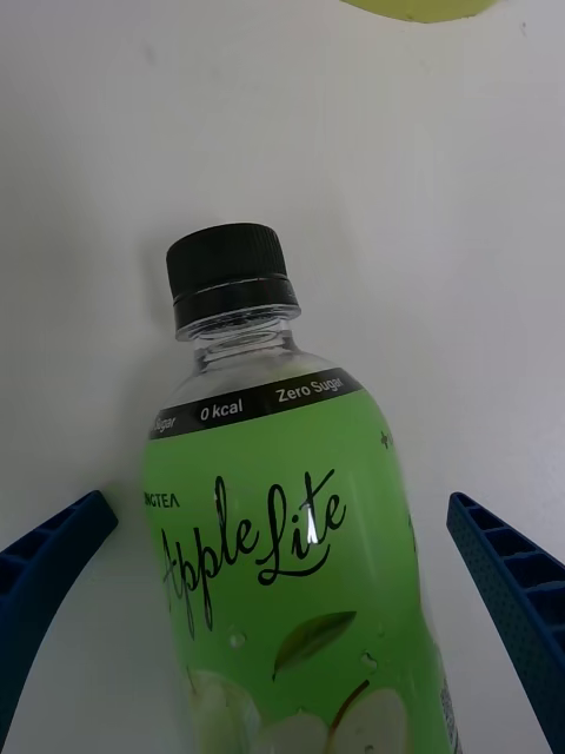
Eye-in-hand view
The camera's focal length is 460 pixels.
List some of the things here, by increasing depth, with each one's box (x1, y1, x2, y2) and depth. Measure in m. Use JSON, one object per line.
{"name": "green plastic bottle", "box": [144, 224, 460, 754], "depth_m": 0.088}
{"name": "yellow-green round object", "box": [345, 0, 496, 24], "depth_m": 0.175}

